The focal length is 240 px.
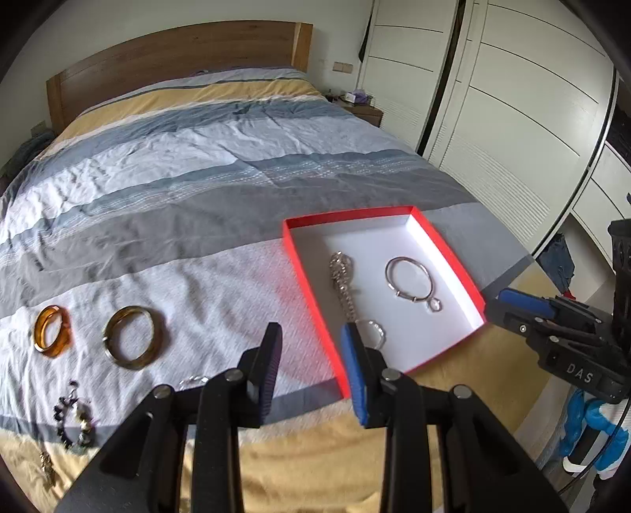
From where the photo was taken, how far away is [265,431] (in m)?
0.170

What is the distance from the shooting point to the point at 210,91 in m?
0.879

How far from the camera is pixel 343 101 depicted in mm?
1461

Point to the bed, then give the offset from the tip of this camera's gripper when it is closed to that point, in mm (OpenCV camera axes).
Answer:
(196, 166), offset (-241, -243, 306)

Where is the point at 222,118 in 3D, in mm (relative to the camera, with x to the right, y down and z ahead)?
(-300, -492, 663)

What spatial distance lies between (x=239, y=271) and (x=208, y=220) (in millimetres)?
112

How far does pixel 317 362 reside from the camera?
219mm

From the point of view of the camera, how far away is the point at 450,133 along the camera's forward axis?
1053 mm

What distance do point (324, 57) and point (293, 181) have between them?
1.648 m

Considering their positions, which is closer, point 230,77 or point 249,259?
point 249,259

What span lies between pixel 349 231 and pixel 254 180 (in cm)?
20.1

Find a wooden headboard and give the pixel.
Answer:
(173,51)

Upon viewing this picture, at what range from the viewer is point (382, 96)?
1.392 metres

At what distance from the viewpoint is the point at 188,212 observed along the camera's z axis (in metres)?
0.333

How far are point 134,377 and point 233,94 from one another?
121.0 centimetres

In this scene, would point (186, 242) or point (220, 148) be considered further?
point (220, 148)

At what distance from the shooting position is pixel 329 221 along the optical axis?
0.305m

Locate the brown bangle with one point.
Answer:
(131, 337)

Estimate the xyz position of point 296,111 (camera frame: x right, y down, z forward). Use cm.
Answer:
(-6.0, -59.8, 80.7)

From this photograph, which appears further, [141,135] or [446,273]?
[141,135]
